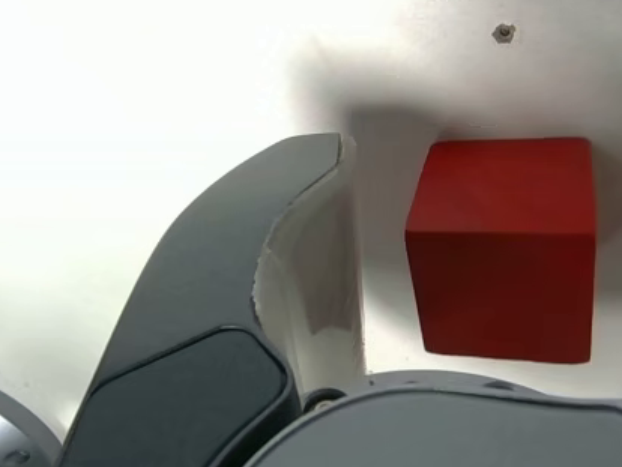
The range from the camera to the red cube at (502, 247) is 12 centimetres.
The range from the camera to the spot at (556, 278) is 12 centimetres.
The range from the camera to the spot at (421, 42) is 14 centimetres.
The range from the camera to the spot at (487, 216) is 12 centimetres.
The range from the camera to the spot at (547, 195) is 12 centimetres.
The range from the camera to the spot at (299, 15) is 15 centimetres.
